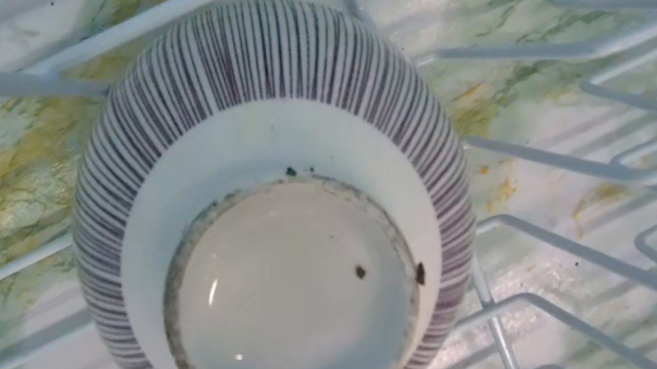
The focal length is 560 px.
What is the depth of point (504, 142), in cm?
19.6
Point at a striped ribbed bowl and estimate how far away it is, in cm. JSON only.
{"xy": [276, 216], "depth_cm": 10.5}
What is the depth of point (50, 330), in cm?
19.3
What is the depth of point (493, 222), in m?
0.199
